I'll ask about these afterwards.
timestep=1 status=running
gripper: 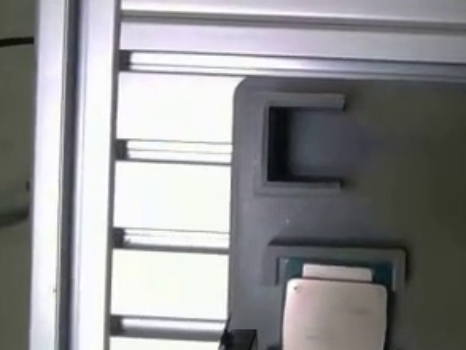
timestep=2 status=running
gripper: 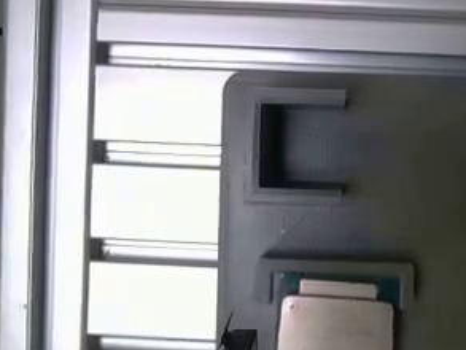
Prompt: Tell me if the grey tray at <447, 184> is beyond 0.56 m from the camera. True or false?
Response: False.

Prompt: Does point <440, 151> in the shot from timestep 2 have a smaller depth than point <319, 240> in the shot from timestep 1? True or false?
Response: True.

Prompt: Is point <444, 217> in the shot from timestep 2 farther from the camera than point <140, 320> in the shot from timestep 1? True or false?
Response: False.

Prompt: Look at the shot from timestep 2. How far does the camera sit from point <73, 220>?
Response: 0.27 m.

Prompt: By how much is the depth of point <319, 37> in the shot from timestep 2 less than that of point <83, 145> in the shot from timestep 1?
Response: 0.05 m.

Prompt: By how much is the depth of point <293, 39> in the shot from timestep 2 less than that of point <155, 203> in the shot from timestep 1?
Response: 0.04 m.

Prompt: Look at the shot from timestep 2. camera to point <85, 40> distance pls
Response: 0.26 m.

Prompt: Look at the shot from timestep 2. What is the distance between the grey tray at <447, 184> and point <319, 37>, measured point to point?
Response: 0.08 m.

